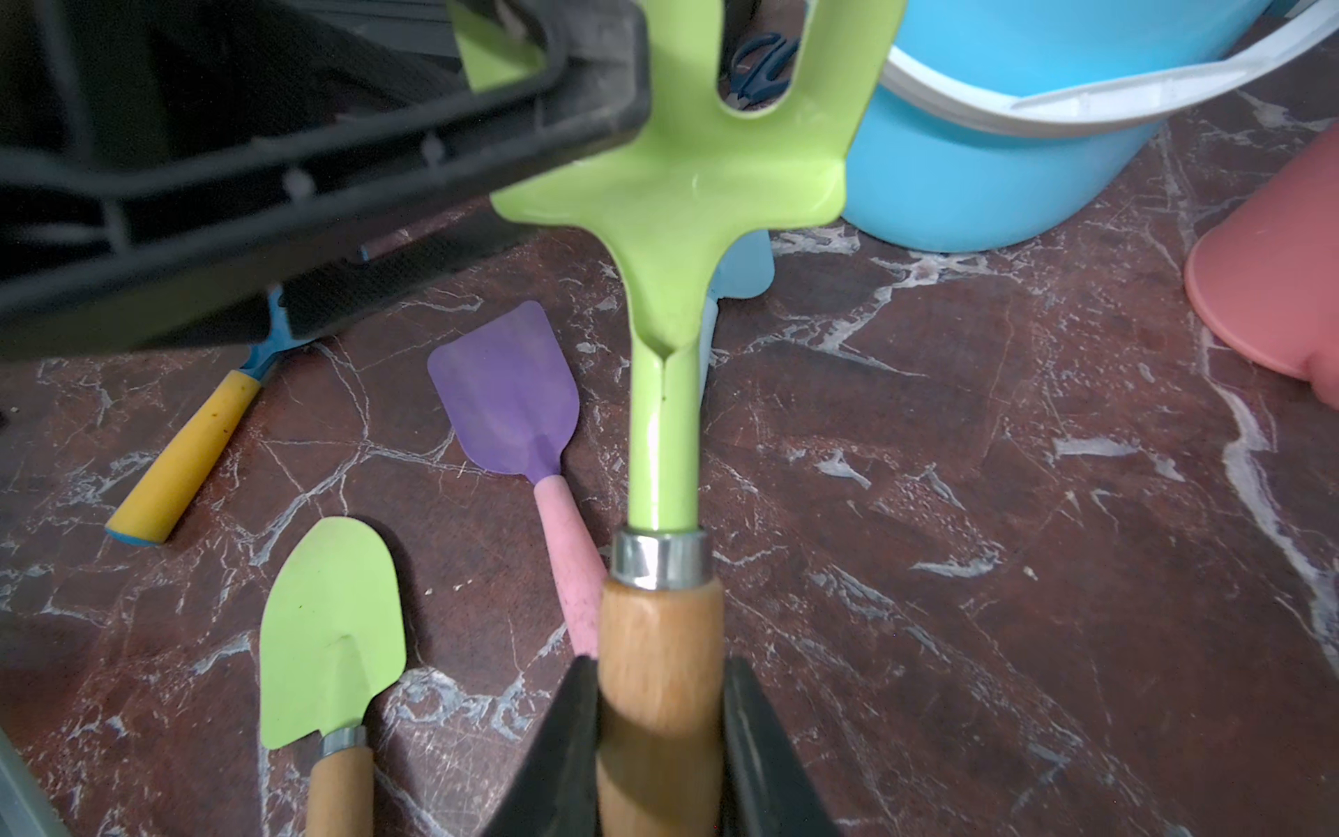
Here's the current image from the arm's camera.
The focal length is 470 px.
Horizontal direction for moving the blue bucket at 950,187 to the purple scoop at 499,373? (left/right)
left
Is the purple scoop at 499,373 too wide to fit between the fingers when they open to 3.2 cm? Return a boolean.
True
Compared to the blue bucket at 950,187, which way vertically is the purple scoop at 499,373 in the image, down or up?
down
